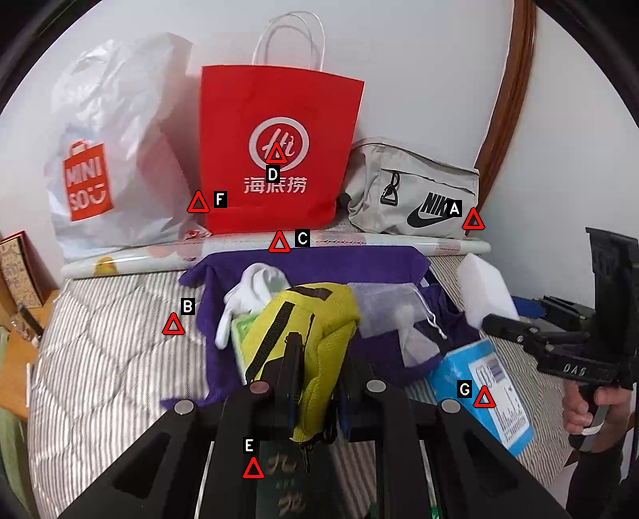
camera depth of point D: 12.4 inches
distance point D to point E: 13.9 inches
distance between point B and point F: 8.3 inches
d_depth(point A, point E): 23.6 inches
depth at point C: 13.5 inches
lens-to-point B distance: 10.2 inches
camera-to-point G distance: 7.6 inches
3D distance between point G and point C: 12.9 inches
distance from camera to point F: 14.2 inches
